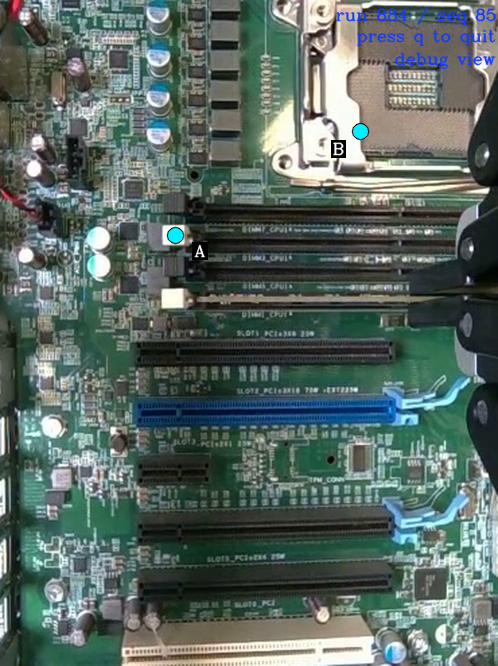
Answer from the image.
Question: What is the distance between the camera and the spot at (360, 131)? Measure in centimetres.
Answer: 19.1 cm.

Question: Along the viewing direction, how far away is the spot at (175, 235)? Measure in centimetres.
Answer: That's 17.0 cm.

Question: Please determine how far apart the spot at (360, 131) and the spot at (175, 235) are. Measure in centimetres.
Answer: Around 7.8 cm, point to point.

